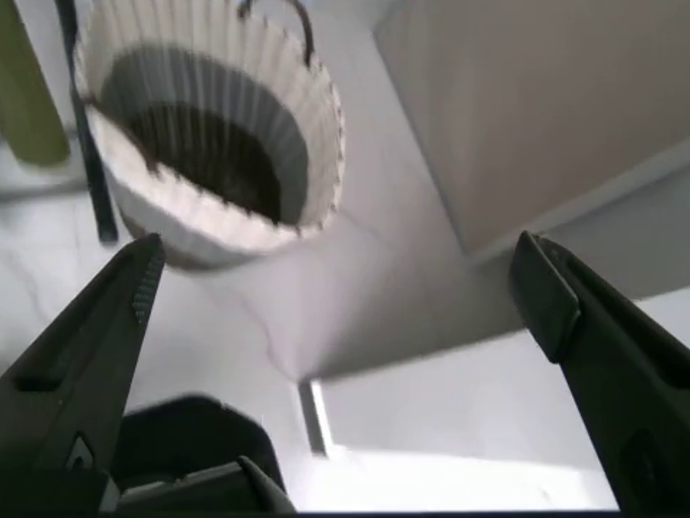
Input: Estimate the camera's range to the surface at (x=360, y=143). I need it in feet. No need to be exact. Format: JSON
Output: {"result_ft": 4}
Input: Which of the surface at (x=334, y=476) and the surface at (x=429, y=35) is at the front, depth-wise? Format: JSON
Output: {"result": "surface at (x=334, y=476)"}
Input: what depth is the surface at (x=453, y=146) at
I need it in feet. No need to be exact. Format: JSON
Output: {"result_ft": 4}
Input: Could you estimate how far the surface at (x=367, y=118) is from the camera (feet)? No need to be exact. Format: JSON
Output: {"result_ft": 5}
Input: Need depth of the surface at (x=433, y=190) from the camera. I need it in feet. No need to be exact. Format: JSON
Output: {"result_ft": 5}
